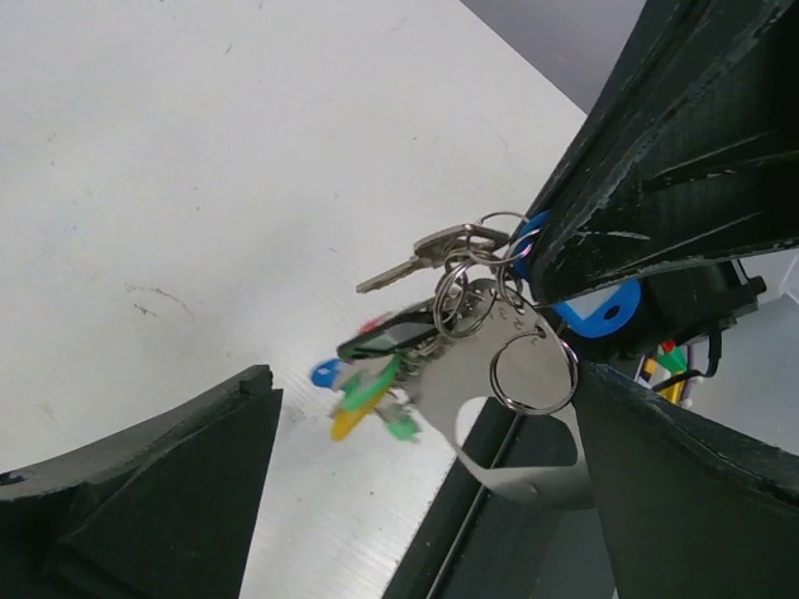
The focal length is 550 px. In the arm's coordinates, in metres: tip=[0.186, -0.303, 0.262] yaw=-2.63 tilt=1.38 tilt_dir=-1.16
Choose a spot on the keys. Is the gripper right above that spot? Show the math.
Keys: at (402, 361)
Going straight down, the gripper lands at: (406, 396)
Gap right in the image ≈ -0.005 m
Gap up in the image ≈ 0.007 m
Image right, in the arm's axes = (cos(yaw), sin(yaw)) = (cos(-2.63), sin(-2.63)) = (-0.872, -0.490)
Image up, in the arm's axes = (-sin(yaw), cos(yaw)) = (0.490, -0.872)
Move = gap right * image right + gap up * image up = -0.005 * (-0.872, -0.490) + 0.007 * (0.490, -0.872) = (0.008, -0.004) m
New position = tip + move = (0.186, -0.303) + (0.008, -0.004) = (0.194, -0.307) m
Distance to move = sqrt(0.008^2 + (-0.004)^2) = 0.009 m
Lined up (within 0.02 m)? 0.009 < 0.02, so yes
